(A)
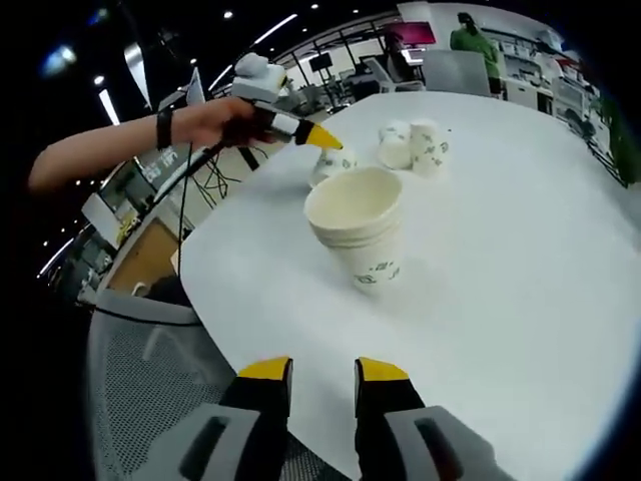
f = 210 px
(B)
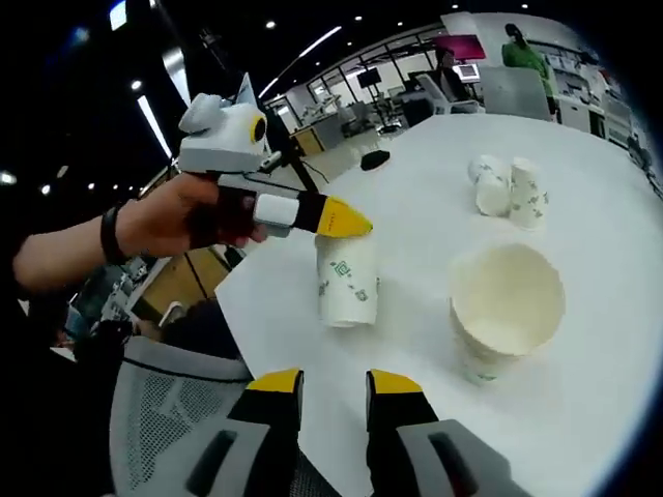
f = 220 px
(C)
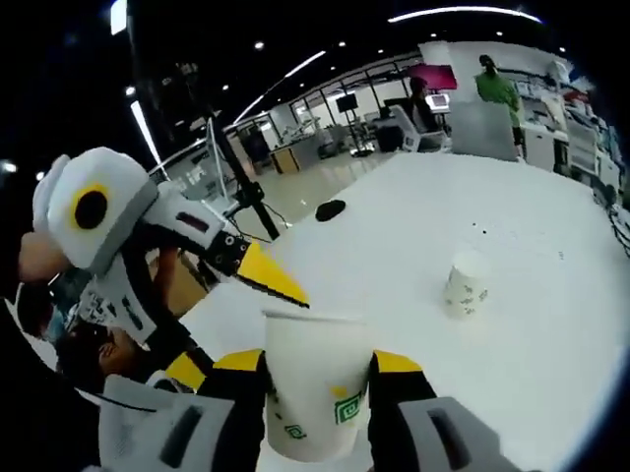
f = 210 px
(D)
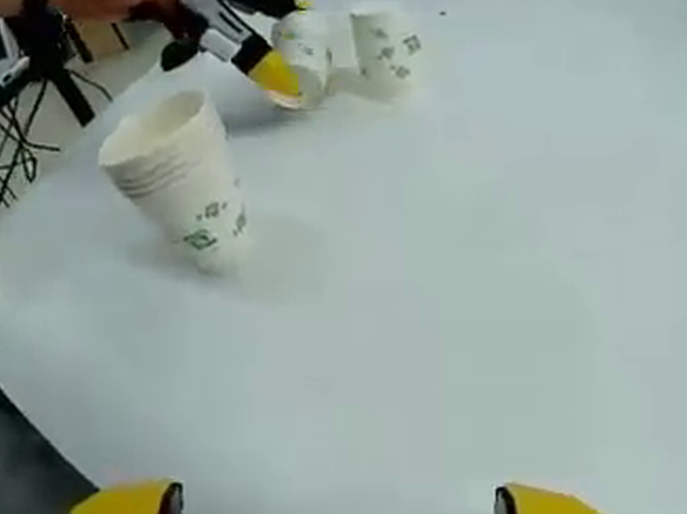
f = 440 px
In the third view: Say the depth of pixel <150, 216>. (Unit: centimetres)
Depth: 10.1 centimetres.
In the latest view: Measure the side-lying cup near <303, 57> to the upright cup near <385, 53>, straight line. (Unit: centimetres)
7.3 centimetres
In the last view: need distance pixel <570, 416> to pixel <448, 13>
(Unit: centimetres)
Just about 51.2 centimetres.
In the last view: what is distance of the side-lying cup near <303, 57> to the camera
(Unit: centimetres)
It's roughly 36.3 centimetres from the lens.
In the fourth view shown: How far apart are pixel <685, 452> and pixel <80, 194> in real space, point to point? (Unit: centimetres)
Around 56.4 centimetres.
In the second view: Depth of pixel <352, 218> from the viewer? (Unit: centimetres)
Estimated at 18.3 centimetres.
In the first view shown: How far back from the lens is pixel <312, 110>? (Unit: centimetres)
425.2 centimetres, roughly.
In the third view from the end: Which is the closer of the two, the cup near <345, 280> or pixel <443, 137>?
Pretty sure it's the cup near <345, 280>.
